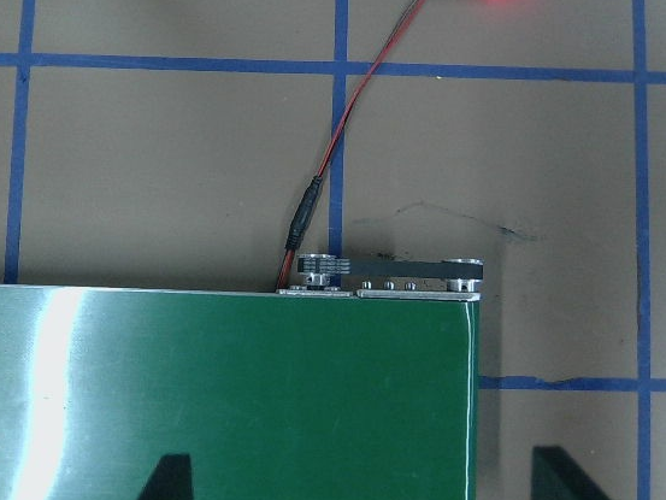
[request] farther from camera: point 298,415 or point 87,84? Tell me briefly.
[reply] The farther one is point 87,84.
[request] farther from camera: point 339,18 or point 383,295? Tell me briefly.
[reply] The farther one is point 339,18.
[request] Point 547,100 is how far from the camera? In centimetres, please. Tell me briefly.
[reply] Roughly 44.1 cm.
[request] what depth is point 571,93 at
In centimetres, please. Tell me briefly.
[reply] Roughly 44.3 cm.
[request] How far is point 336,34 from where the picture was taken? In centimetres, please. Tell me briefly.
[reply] About 43.5 cm from the camera.
